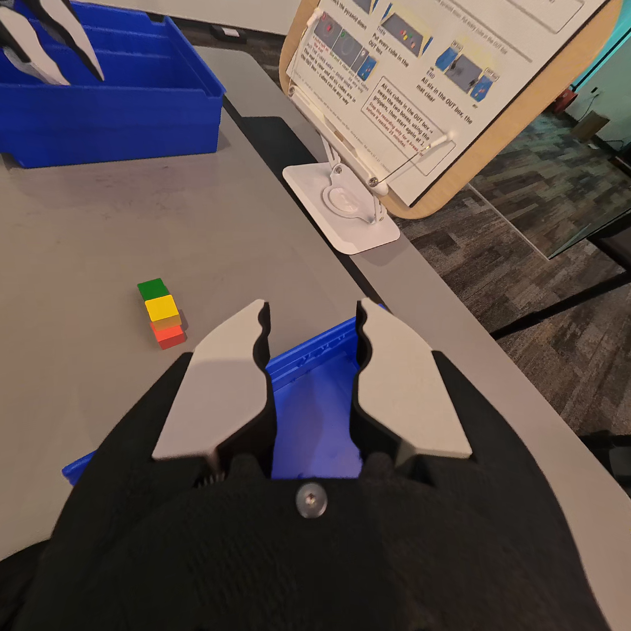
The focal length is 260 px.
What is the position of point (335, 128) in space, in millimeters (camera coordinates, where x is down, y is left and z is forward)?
(-255, -27, 360)

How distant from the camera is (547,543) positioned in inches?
1.88

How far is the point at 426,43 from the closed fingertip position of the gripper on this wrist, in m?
0.337

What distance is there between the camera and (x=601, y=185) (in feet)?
11.943

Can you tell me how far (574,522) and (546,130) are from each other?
5.962m

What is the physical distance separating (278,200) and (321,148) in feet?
0.729

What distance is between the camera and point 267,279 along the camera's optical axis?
0.384 meters

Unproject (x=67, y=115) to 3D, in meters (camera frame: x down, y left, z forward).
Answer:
(-0.244, 0.302, 0.322)

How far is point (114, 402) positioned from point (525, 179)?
3.954 metres

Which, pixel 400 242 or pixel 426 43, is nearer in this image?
pixel 426 43

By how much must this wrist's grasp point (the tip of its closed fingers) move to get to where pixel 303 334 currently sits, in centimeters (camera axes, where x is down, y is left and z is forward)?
(3.3, 1.6, 21.6)

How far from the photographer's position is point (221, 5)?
2220 millimetres

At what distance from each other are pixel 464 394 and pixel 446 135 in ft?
1.034

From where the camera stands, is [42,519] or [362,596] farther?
[42,519]

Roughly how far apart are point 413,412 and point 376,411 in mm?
10

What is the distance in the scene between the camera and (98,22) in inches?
15.99

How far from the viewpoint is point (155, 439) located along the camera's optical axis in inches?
2.56

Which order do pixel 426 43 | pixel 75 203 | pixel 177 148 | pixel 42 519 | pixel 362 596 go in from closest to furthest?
pixel 362 596 → pixel 42 519 → pixel 426 43 → pixel 75 203 → pixel 177 148

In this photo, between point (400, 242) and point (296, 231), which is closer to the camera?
point (296, 231)

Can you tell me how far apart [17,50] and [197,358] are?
468 mm

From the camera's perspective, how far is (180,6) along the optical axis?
209.7cm

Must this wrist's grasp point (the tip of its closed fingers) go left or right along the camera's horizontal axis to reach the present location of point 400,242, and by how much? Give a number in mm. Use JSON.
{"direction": "right", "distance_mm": 168}

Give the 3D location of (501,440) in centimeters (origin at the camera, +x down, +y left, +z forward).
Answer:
(3.1, -4.5, 6.5)

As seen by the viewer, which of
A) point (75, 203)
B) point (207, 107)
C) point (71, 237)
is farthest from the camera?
point (207, 107)

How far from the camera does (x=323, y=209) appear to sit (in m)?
0.489

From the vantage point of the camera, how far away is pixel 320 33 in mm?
349

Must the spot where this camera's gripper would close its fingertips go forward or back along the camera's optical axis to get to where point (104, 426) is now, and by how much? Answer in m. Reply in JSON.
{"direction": "forward", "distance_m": 0.107}
